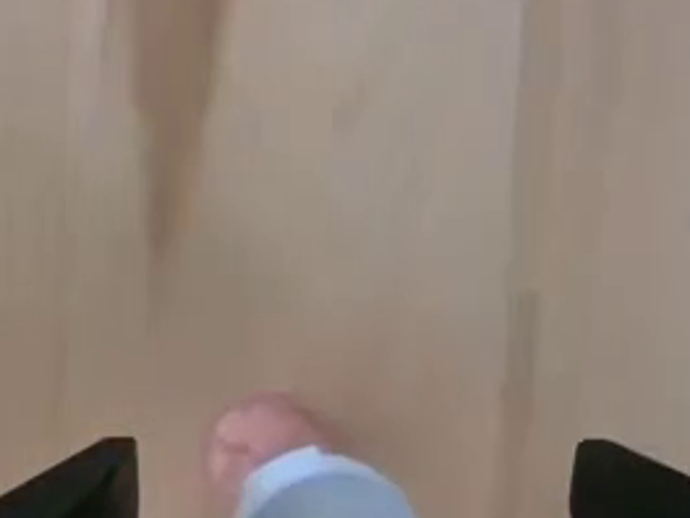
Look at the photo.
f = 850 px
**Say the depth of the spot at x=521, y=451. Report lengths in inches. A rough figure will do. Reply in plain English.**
Estimated at 7 inches.

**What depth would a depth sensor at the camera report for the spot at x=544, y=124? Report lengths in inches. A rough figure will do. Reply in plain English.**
Around 8 inches.

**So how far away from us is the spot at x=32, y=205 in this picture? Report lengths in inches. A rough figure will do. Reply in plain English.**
Approximately 6 inches.

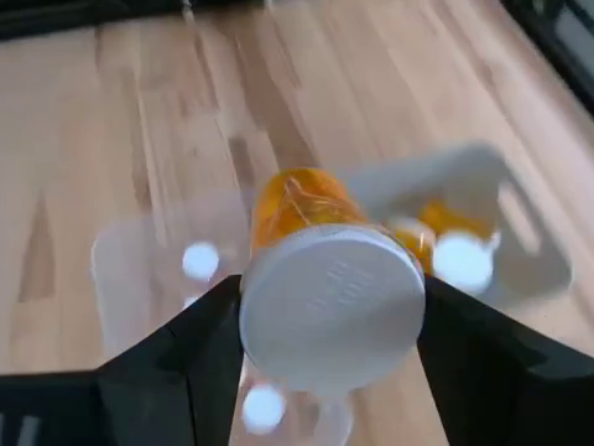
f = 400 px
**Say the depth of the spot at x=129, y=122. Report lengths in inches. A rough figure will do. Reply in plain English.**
Estimated at 17 inches.

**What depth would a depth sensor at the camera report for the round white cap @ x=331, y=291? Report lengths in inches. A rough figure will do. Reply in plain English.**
Around 4 inches.

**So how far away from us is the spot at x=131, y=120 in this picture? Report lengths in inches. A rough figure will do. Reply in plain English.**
Approximately 17 inches.

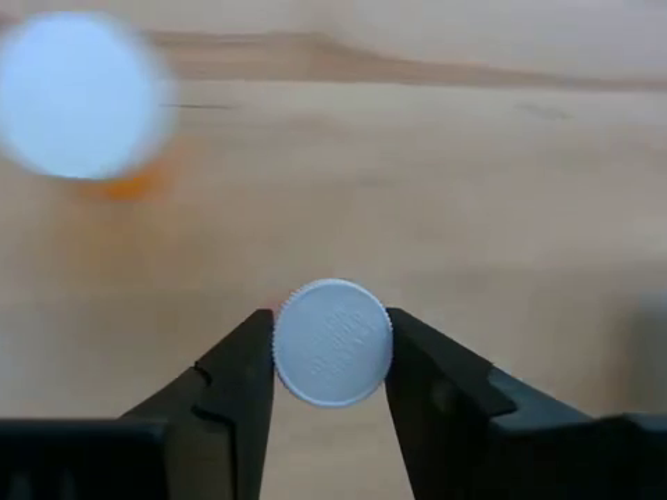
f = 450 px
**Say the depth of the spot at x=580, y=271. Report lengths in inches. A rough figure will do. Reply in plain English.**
Estimated at 10 inches.

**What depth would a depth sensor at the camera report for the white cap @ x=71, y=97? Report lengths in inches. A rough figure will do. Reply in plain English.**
Around 5 inches.

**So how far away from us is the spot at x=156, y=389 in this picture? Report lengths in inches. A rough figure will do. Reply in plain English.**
Approximately 7 inches.

